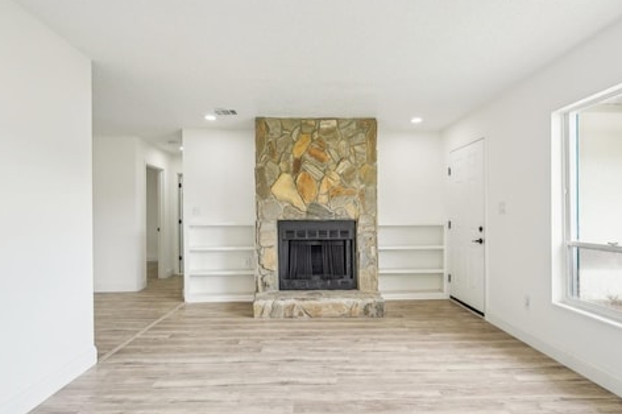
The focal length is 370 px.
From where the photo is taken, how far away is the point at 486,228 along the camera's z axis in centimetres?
417

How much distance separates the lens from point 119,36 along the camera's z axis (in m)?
2.58

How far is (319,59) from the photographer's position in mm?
2940

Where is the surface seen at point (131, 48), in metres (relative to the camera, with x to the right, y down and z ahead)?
(-1.29, -1.15, 2.76)

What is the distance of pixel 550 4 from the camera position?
7.00 feet

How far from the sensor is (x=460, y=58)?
290cm

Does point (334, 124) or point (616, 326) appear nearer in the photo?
point (616, 326)

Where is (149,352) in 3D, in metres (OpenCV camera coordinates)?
(-1.40, 1.27, 3.28)

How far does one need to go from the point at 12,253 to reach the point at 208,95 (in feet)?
7.43

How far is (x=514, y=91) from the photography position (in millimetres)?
3559

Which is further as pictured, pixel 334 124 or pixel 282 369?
pixel 334 124

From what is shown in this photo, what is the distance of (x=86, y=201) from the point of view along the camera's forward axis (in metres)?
2.92

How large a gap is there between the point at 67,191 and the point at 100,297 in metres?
3.31

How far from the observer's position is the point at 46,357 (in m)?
2.47

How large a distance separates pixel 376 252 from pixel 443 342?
153 cm

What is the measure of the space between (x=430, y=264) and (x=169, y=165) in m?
5.22

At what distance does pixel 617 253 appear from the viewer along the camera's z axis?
8.41 ft

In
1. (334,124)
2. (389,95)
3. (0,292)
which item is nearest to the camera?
(0,292)

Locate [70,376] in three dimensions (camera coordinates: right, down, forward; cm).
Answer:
(-169, 120, 269)

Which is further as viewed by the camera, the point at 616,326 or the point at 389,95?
the point at 389,95

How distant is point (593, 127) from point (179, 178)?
6792 millimetres

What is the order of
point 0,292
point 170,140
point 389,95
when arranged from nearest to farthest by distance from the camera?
1. point 0,292
2. point 389,95
3. point 170,140

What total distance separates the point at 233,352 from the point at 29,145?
7.05ft
